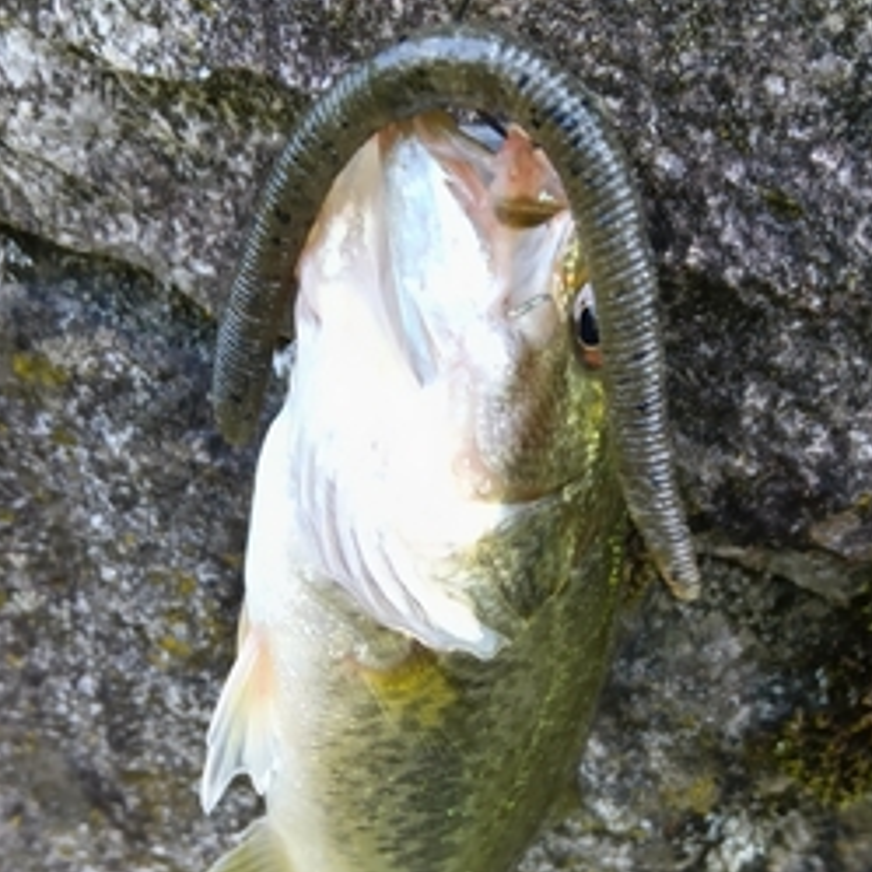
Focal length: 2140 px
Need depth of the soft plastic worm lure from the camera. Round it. about 26 centimeters
